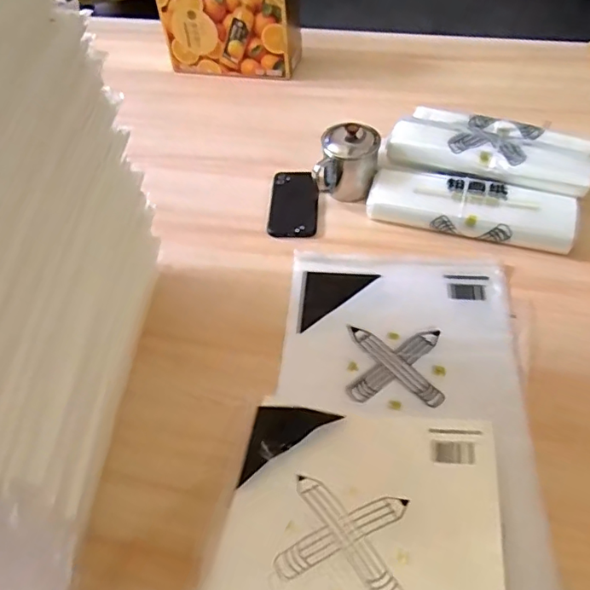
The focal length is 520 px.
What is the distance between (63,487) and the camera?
439 mm

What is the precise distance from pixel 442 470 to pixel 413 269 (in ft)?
0.963

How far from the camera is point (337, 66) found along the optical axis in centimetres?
107.6

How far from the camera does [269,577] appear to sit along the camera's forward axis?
0.431 meters

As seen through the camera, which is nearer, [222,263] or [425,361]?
[425,361]

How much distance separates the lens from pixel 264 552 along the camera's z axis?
45.0cm

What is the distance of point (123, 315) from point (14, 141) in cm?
25.4

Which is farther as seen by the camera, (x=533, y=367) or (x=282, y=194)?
(x=282, y=194)

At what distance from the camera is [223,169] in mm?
842

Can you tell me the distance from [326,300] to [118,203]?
29.3 cm

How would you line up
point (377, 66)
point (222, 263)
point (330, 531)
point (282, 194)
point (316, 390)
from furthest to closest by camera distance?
point (377, 66), point (282, 194), point (222, 263), point (316, 390), point (330, 531)

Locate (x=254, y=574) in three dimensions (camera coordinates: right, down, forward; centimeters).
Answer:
(-3.4, 23.2, 43.4)

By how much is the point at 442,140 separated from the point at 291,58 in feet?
1.489

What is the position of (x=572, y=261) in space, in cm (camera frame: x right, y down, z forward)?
(37.4, -4.5, 70.3)

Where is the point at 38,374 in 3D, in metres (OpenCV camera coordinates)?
(-0.192, 0.060, 0.391)

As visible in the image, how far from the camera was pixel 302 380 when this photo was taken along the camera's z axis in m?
0.628

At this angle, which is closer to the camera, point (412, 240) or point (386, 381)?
point (386, 381)

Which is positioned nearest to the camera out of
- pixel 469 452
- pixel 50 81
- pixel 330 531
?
pixel 50 81

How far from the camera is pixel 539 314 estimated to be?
0.678 m

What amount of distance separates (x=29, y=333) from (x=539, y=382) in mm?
566

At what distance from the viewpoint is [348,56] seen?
108.9 centimetres

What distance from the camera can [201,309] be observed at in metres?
0.713

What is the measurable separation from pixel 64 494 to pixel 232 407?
21.0 cm
